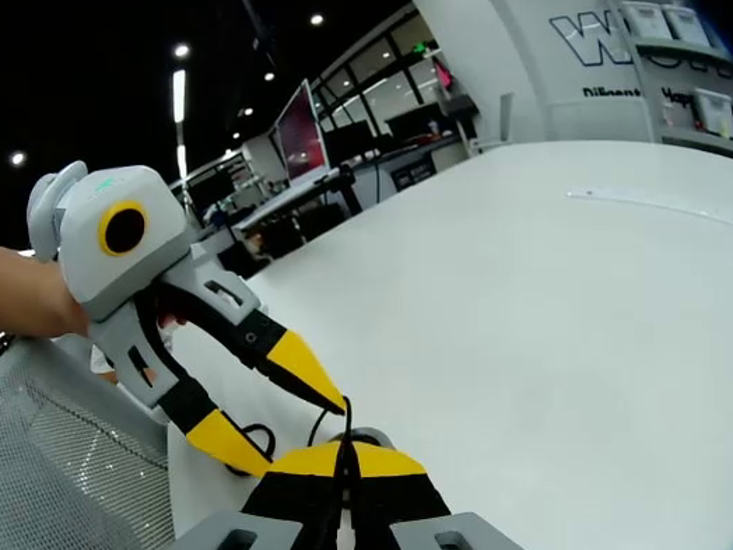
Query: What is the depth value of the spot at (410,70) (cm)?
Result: About 279.7 cm.
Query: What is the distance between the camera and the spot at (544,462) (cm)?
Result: About 10.0 cm.
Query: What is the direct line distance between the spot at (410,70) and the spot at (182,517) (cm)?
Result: About 374.7 cm.
